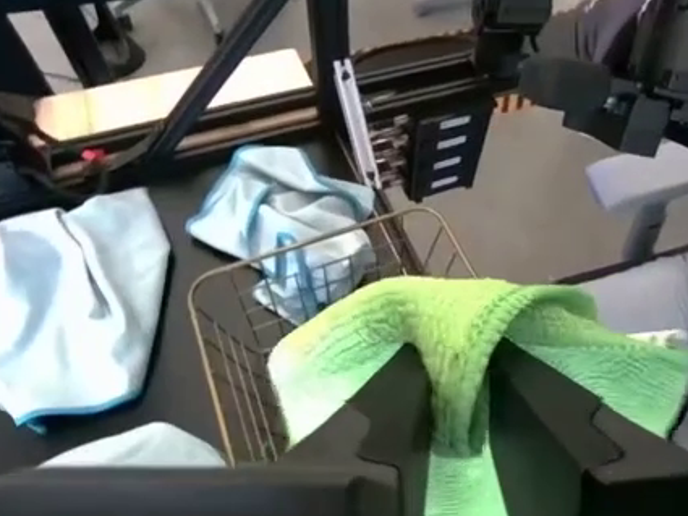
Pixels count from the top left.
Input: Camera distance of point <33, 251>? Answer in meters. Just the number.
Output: 0.54
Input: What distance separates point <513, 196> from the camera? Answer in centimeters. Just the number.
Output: 180
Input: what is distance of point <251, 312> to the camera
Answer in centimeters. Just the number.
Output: 55
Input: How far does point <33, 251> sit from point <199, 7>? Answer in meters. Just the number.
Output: 2.09
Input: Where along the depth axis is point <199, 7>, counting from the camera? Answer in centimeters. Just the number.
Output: 232
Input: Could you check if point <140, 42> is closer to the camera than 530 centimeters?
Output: yes
